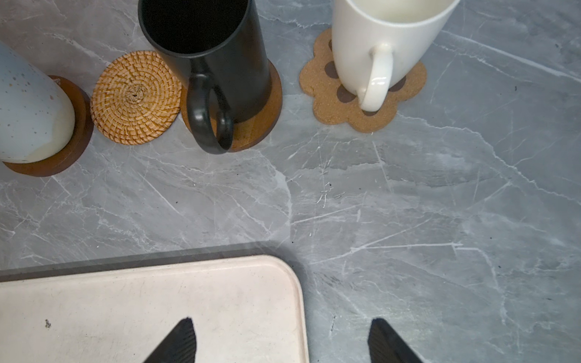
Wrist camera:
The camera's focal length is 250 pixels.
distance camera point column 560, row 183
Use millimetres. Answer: It's about 232 mm away.
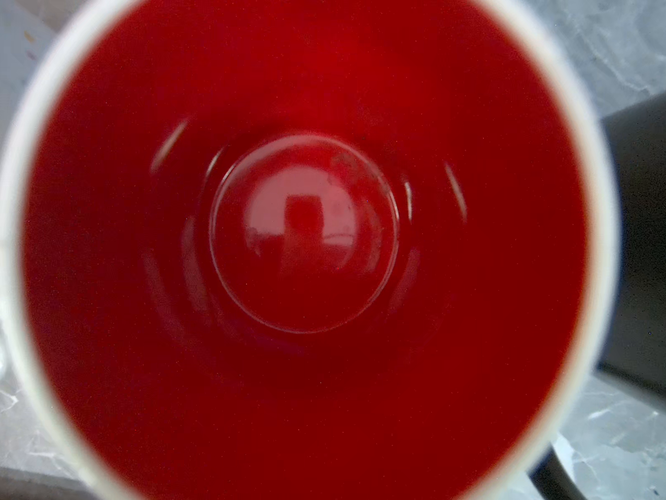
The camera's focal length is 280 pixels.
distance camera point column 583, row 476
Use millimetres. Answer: It's about 162 mm away.
